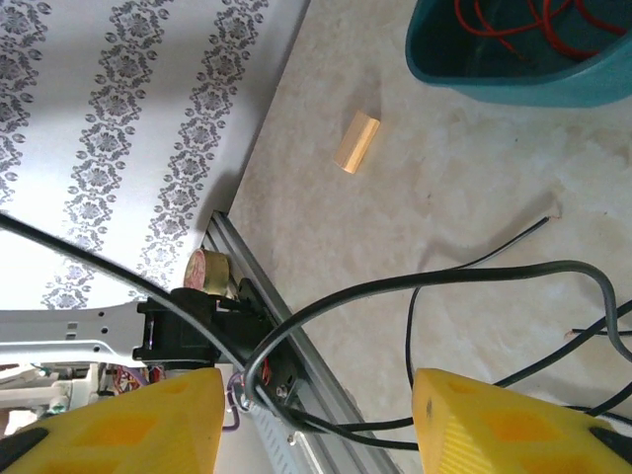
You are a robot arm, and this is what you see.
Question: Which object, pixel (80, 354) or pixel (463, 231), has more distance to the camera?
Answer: It's pixel (80, 354).

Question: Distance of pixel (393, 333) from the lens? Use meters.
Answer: Close to 0.332 m.

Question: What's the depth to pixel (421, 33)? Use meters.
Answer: Somewhere near 0.286 m.

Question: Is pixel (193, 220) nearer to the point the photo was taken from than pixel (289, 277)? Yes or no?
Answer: No.

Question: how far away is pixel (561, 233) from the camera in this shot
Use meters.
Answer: Approximately 0.239 m.

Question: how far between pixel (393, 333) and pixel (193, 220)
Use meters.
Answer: Approximately 0.507 m.

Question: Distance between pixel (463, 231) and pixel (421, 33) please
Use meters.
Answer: I get 0.151 m.

